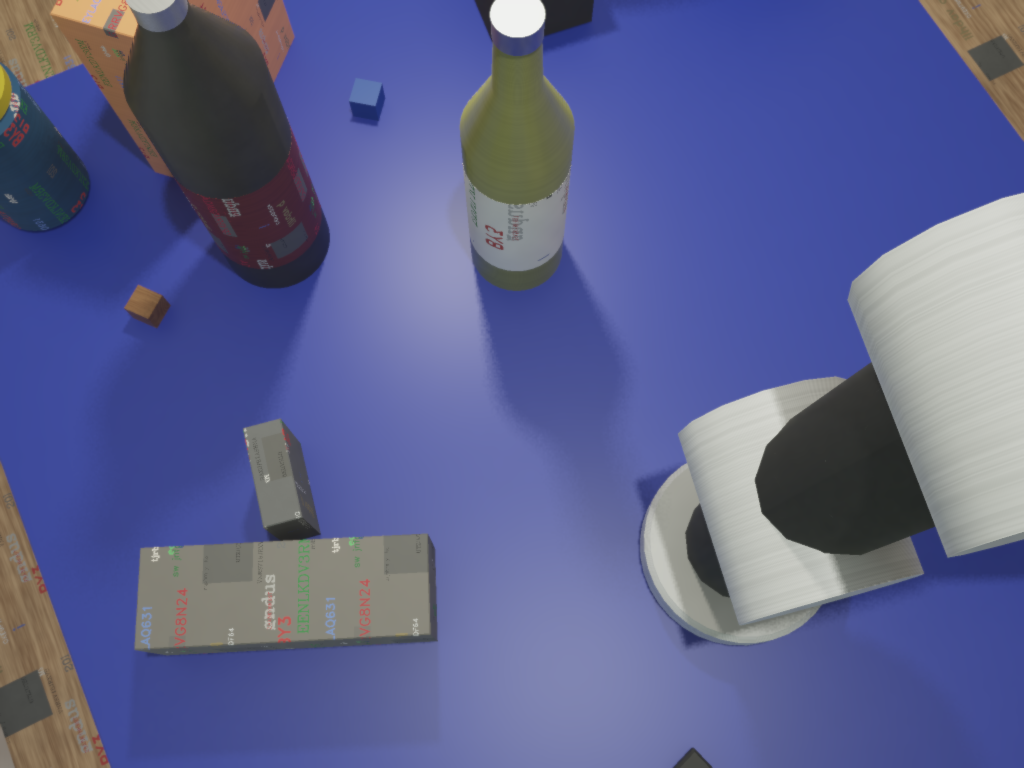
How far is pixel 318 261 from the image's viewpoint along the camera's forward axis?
840mm

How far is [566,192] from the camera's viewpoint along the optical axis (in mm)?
730

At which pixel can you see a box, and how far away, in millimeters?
(286, 595), 698 millimeters

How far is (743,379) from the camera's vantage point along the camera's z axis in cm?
81.7

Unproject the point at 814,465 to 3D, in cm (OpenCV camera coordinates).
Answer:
(14.7, 4.0, 50.0)

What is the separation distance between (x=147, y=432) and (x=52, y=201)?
0.204m

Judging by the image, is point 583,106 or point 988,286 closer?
point 988,286

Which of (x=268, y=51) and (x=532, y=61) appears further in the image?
(x=268, y=51)

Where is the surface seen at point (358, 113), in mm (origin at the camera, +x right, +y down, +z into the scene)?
(-132, -233, 885)

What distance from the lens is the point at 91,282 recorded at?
84.4 centimetres

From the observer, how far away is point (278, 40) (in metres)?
0.884

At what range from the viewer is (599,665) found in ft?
2.462

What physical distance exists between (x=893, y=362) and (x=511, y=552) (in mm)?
420

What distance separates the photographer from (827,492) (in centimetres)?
49.6

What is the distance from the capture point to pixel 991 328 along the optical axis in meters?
0.372

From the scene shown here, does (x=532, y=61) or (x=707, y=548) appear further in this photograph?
(x=707, y=548)

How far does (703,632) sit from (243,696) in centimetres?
33.5

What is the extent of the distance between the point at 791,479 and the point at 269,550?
1.202 feet
